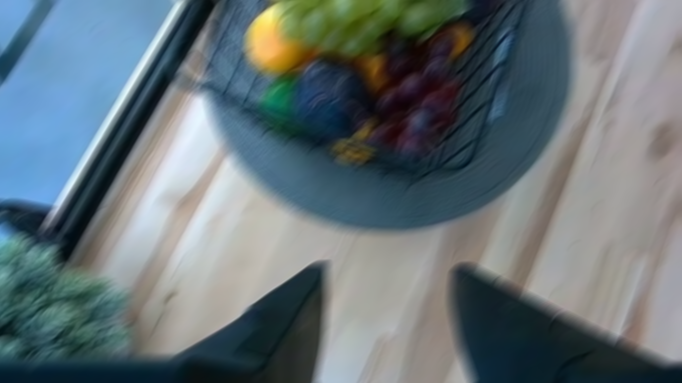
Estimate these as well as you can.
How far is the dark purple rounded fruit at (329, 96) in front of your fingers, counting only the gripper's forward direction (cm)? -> 19.5
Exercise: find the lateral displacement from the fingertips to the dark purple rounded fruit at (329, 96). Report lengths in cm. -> left by 3.4
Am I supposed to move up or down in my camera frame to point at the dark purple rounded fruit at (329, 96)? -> up
